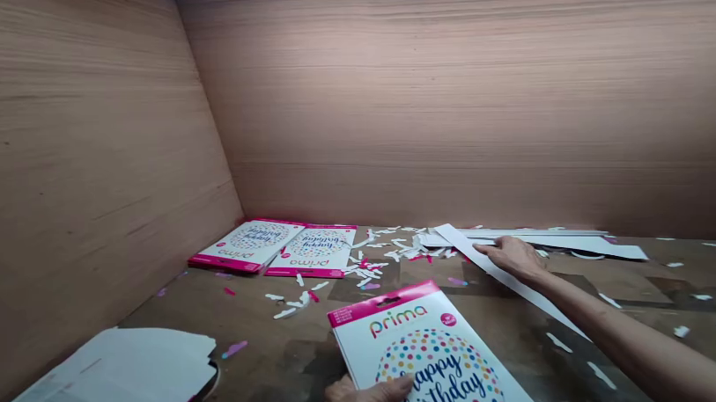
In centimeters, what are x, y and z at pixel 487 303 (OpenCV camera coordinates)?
(19.8, 20.6, 42.3)

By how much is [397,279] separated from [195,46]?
62.7 cm

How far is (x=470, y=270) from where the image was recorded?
1.600 ft

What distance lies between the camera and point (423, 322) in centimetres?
31.3

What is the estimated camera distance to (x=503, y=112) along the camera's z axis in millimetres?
469

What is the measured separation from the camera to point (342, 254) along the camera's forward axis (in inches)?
21.47

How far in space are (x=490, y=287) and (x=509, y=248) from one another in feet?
0.36

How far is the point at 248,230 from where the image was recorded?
2.060ft

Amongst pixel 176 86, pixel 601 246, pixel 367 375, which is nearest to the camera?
pixel 367 375

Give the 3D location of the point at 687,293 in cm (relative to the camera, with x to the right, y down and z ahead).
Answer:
(52.0, 19.4, 42.3)

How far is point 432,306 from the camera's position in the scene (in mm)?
328

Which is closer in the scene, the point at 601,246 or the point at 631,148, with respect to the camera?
the point at 631,148

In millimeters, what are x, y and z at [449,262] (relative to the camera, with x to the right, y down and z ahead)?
(172, 151, 515)

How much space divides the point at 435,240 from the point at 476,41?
0.46m

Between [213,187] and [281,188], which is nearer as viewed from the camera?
[213,187]

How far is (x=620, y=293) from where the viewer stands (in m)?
0.43

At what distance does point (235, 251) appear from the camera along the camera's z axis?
0.54 metres

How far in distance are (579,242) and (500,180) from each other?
0.23 meters

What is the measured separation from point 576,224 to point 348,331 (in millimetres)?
588

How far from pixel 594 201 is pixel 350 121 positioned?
544mm

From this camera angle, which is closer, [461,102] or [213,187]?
[461,102]

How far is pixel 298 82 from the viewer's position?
472 millimetres

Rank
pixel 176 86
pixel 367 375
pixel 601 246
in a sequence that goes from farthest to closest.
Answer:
pixel 601 246 → pixel 176 86 → pixel 367 375
